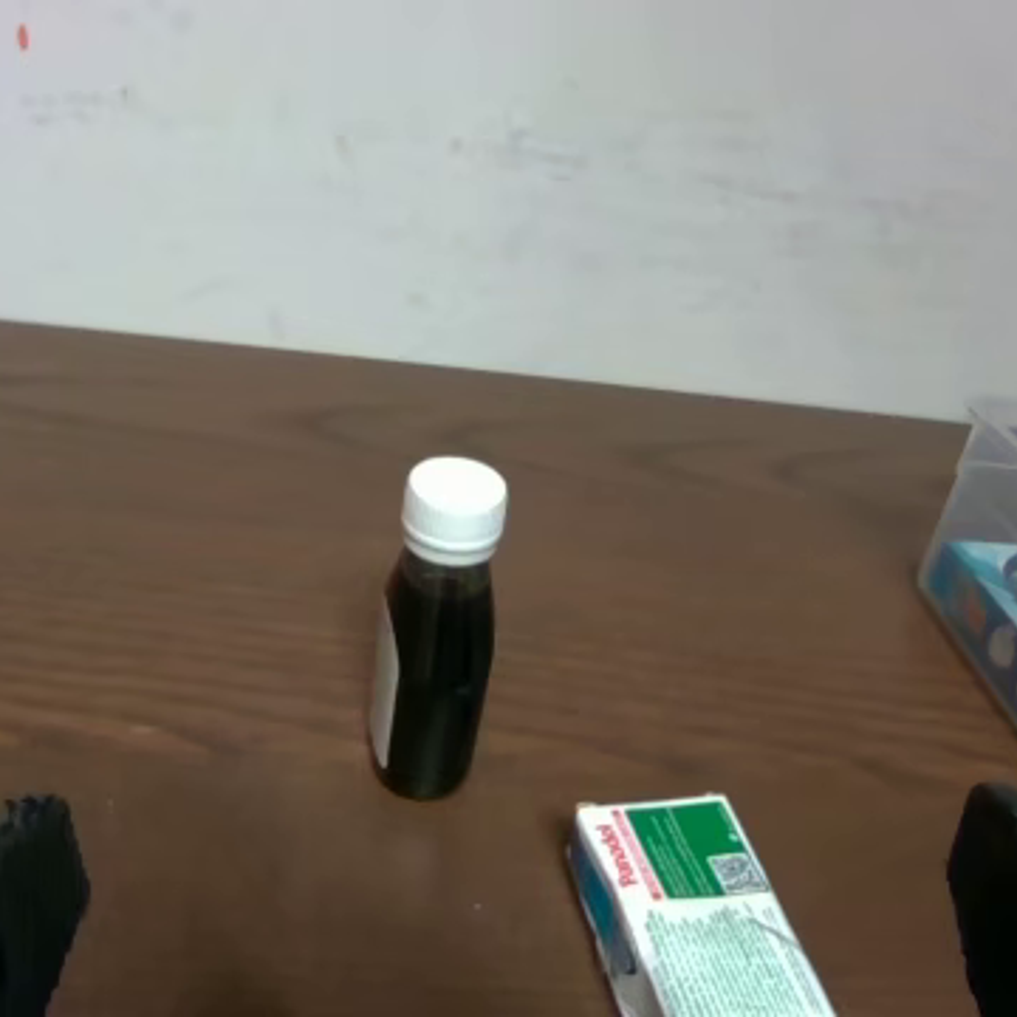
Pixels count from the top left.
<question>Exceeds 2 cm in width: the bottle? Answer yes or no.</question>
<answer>yes</answer>
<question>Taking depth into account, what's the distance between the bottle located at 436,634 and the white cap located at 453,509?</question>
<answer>About 4.1 cm, straight-line.</answer>
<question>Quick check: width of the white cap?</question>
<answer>Close to 2.8 cm.</answer>
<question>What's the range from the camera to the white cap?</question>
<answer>I'd say 25.9 cm.</answer>
